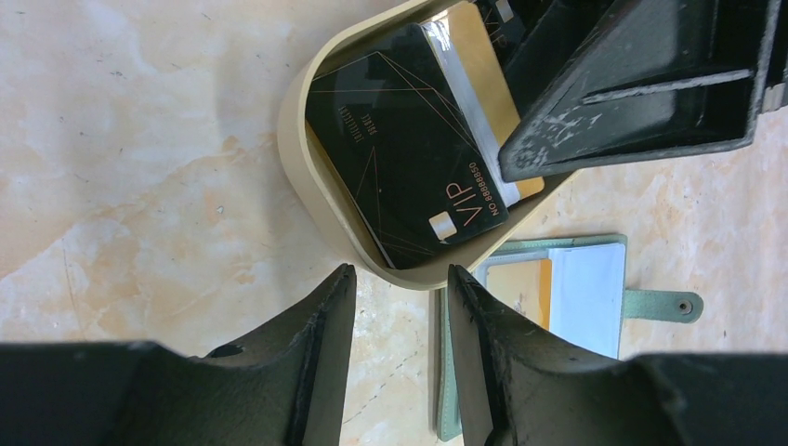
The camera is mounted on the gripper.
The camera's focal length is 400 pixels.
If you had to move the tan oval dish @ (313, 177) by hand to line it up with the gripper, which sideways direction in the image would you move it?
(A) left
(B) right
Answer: (B)
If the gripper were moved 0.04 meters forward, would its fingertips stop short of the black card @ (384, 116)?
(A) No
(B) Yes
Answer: (B)
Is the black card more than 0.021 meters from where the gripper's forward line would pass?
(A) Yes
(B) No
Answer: (A)
